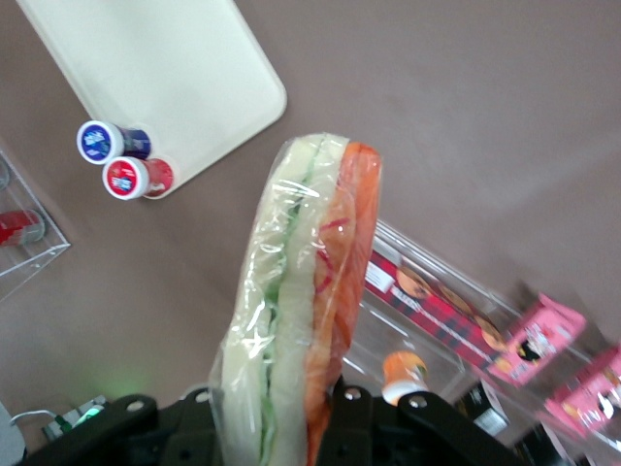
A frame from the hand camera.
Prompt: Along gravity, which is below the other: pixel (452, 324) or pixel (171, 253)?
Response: pixel (171, 253)

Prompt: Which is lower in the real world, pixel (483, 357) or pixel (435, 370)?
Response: pixel (435, 370)

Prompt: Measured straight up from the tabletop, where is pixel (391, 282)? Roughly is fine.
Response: 11 cm

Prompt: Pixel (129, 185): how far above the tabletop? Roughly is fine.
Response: 8 cm

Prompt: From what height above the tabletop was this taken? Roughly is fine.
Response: 52 cm

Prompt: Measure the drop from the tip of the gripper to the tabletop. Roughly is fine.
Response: 38 cm

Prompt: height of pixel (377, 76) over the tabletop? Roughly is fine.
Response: 0 cm

